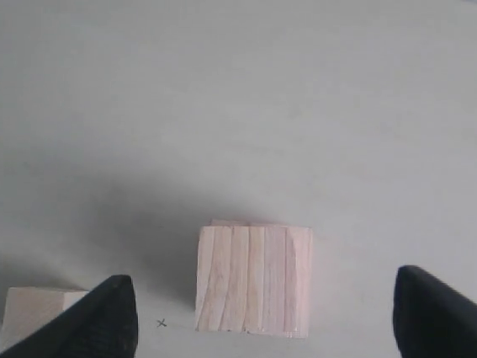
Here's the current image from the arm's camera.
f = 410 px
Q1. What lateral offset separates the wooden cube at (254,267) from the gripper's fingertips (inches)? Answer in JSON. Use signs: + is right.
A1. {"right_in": -0.1}

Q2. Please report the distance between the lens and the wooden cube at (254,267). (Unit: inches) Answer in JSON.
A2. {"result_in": 9.7}

